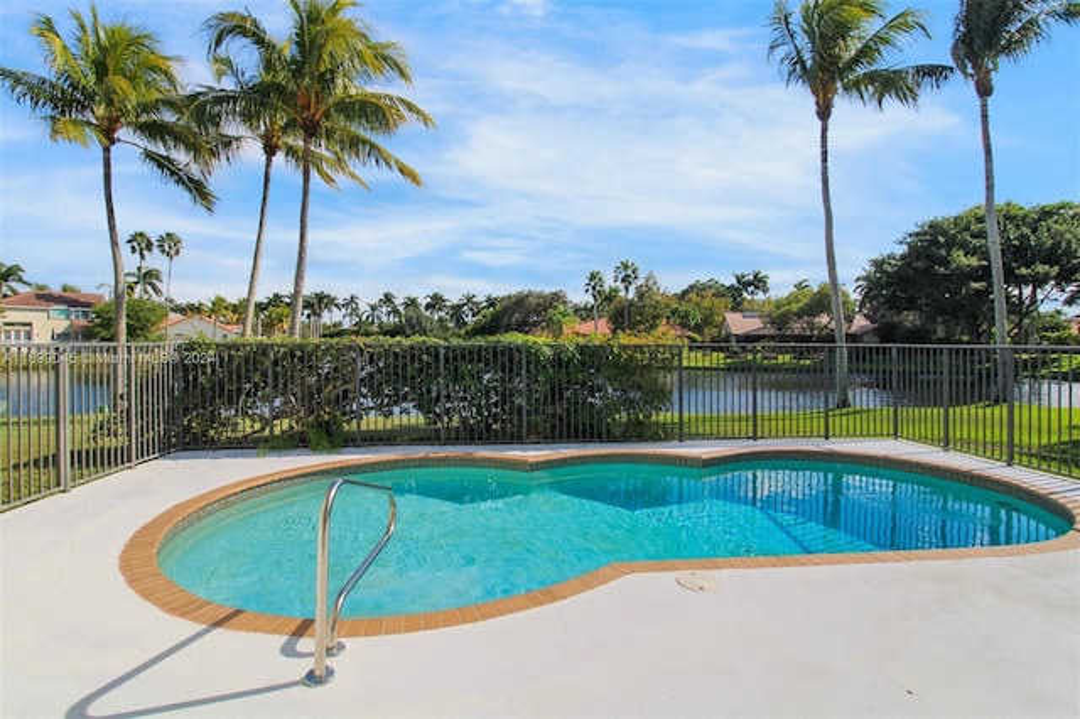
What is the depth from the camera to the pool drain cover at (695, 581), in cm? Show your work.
Opposite edges: (675, 581), (714, 582)
Actual size parallel to the image plane ≈ 27.1 cm
Size in the image = √((714 − 675)² + (582 − 581)²) = 39 px
Focal length ≈ 590 px
Distance = focal length × actual size / size in the image = 590 × 27.1 / 39 = 410.0 cm
